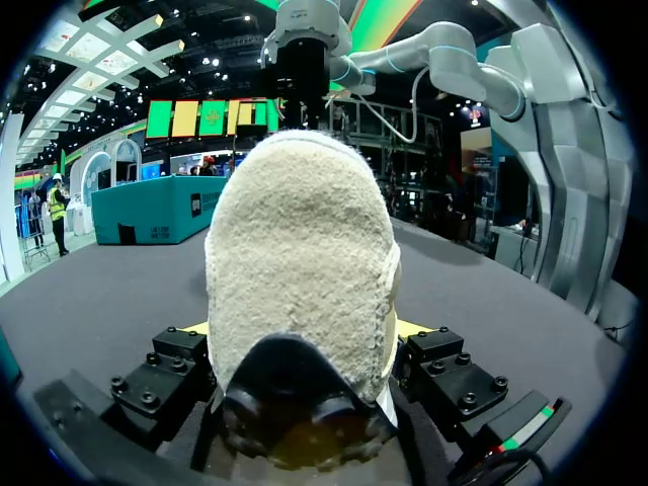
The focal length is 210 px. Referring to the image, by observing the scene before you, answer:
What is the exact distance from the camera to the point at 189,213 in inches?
16.69

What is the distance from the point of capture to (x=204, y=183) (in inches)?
19.43

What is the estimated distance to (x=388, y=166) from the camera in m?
2.431

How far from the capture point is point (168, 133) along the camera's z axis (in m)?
3.751

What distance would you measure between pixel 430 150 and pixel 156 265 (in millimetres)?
3004

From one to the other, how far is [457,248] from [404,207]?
8.158ft

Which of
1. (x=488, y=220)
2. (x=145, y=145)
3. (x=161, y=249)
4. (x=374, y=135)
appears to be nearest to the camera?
(x=161, y=249)

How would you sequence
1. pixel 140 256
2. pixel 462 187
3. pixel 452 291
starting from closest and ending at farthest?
1. pixel 452 291
2. pixel 140 256
3. pixel 462 187

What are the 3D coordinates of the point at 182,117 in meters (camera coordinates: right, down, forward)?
(-3.173, -2.940, 3.759)

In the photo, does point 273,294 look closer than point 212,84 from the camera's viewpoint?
Yes

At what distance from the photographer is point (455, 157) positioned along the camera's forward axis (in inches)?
96.99

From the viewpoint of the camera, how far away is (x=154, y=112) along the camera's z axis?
3.451 metres

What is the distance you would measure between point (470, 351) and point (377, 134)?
2.593 m

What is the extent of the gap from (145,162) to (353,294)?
5.927 meters

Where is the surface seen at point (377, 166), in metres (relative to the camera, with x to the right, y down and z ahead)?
(0.747, -0.908, 2.430)

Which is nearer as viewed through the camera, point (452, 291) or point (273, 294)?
point (273, 294)

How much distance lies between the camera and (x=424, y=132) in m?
2.309

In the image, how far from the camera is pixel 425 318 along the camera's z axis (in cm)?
17.0

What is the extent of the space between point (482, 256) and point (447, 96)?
3.817 meters

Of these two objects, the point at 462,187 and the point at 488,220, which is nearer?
the point at 488,220

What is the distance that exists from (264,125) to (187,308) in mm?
2461

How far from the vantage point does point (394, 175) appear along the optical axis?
8.061 ft

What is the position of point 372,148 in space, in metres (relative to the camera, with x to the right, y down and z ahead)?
(0.673, -1.110, 2.336)
